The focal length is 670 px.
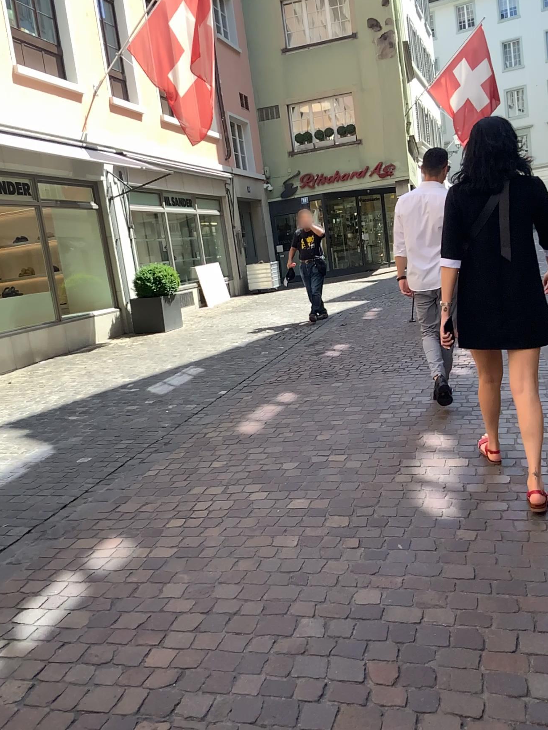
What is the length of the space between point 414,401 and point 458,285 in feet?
6.43

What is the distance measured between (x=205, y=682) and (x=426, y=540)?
3.72ft

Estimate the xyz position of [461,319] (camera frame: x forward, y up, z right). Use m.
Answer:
(3.09, 0.21, 0.87)

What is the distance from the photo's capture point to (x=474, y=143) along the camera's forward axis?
115 inches

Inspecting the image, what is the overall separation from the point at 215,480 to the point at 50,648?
5.11ft

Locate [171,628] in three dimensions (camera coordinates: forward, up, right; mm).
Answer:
(2371, -920, -358)

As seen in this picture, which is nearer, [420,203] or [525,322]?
[525,322]

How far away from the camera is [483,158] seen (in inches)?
113

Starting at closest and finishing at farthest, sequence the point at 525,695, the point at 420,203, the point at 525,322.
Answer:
the point at 525,695 < the point at 525,322 < the point at 420,203

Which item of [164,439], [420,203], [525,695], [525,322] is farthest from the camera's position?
[164,439]

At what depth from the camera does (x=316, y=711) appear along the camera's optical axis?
1.86 m

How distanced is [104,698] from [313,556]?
1.00 metres

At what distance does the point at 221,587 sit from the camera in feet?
8.56

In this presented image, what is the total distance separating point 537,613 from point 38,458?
3572mm

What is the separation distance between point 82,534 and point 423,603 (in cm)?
177

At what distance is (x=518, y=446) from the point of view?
355 centimetres

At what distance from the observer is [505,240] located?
2928 mm

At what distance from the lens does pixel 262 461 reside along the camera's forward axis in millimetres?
4044

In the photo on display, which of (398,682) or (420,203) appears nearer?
(398,682)

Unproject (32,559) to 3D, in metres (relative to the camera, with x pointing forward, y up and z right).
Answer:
(3.14, -0.90, -1.12)

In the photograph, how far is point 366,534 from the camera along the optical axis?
2.90 m

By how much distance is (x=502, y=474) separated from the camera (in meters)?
3.41
